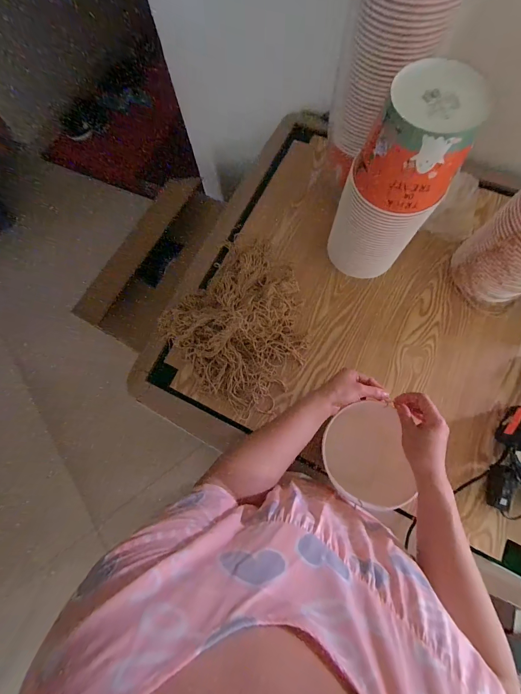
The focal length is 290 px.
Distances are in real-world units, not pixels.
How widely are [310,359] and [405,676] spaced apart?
0.471 m

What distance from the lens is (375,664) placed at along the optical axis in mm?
227

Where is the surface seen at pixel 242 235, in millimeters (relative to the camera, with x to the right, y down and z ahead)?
(-46, -290, 733)

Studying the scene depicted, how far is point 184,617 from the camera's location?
20.6 centimetres

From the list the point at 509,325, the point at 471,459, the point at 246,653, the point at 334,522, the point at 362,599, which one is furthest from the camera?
the point at 509,325

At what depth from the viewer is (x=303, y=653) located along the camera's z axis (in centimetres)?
21.3

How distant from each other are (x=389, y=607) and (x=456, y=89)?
607 mm

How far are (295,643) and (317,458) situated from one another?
28.4 centimetres

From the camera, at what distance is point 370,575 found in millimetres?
303

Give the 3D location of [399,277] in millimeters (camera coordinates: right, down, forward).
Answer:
(327, -167, 681)

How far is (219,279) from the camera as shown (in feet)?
2.161

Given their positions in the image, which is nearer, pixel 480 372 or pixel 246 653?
pixel 246 653

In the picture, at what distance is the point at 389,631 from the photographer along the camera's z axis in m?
0.255

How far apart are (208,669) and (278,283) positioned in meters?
0.592

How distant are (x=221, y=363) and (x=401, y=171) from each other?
1.493 ft

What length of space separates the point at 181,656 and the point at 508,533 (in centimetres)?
63.8

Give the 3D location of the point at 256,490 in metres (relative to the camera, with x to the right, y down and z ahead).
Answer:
(-0.006, 0.203, 0.428)

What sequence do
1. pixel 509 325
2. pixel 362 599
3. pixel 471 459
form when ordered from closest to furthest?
1. pixel 362 599
2. pixel 471 459
3. pixel 509 325

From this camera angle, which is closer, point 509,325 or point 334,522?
point 334,522

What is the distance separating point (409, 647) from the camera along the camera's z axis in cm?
24.7

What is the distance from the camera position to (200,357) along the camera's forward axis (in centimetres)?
62.5

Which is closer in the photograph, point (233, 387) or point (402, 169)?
point (402, 169)

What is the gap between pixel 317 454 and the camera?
49.0 centimetres
